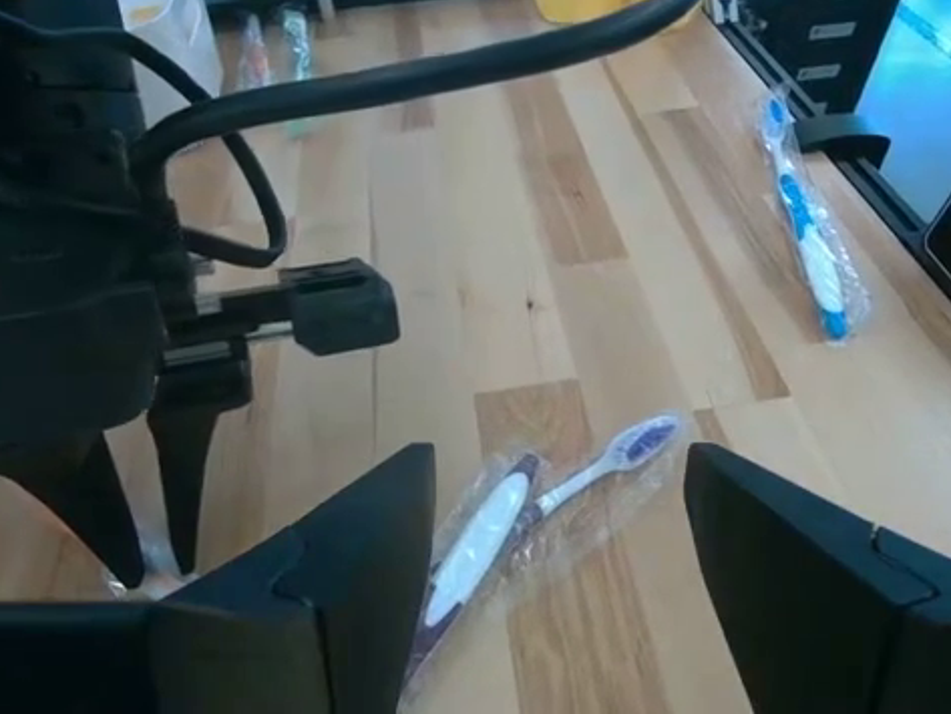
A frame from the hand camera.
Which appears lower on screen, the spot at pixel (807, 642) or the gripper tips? In the image, the spot at pixel (807, 642) appears lower than the gripper tips.
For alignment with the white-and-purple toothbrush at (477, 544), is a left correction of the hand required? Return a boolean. True
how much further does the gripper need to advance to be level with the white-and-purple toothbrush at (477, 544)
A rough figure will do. I'd say 0.09 meters.
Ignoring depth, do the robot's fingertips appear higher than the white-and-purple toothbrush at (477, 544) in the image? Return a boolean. True.
